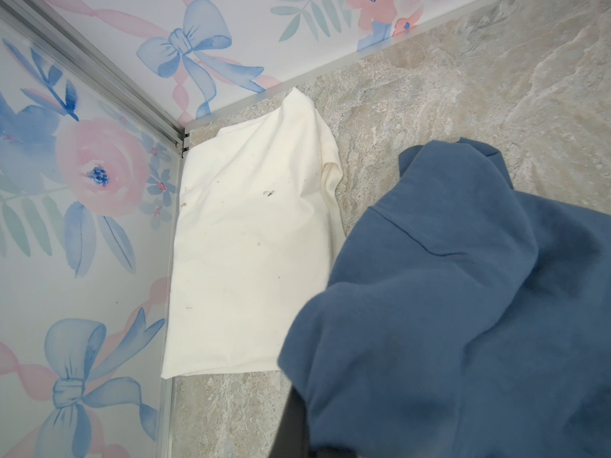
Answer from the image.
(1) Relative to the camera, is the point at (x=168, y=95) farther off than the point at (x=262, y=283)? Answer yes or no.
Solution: yes
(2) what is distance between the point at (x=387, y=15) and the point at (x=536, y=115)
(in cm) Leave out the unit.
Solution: 23.1
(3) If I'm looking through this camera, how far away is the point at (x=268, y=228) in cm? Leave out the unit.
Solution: 30.1
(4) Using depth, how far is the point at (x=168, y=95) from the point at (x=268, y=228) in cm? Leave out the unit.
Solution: 31.4
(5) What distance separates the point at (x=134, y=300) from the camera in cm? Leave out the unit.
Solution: 36.6
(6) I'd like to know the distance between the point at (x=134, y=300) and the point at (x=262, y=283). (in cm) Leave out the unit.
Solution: 21.1
